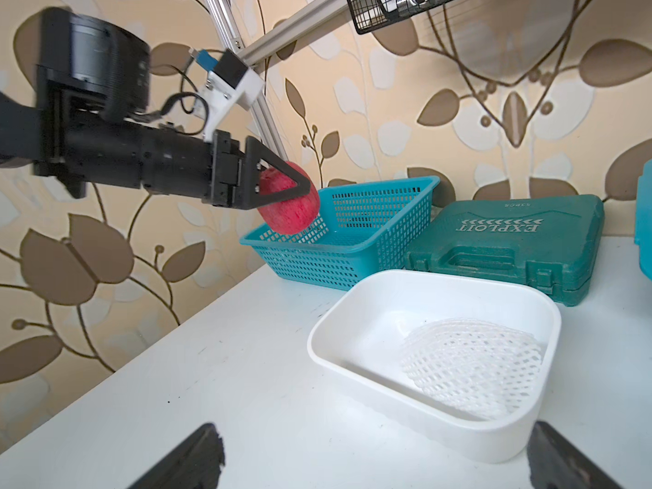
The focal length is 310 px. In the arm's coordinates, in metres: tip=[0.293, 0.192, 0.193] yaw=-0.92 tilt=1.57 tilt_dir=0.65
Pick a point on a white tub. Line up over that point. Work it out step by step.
White tub: at (422, 425)
Going straight down, the gripper lands: below the picture
Offset right in the picture ~ -0.002 m
Offset up in the picture ~ 0.120 m
Picture right, in the arm's axes = (cos(yaw), sin(yaw)) = (cos(-0.92), sin(-0.92)) = (0.606, -0.796)
Picture up, in the arm's axes = (-sin(yaw), cos(yaw)) = (0.796, 0.606)
Move = offset right * picture right + offset up * picture up = -0.002 * (0.606, -0.796) + 0.120 * (0.796, 0.606) = (0.094, 0.074) m
Goal = tip + move = (0.293, 0.192) + (0.094, 0.074) = (0.387, 0.266) m
Distance to move = sqrt(0.094**2 + 0.074**2) = 0.120 m
Lined up before the move (within 0.02 m)? 0.120 >= 0.02, so no
